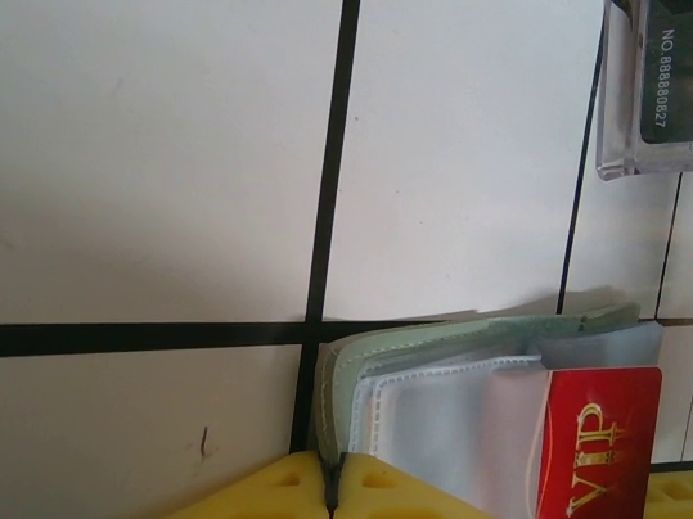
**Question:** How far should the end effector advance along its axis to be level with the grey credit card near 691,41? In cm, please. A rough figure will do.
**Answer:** 10 cm

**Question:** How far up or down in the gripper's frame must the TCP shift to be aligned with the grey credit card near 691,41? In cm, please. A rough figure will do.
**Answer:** up: 7 cm

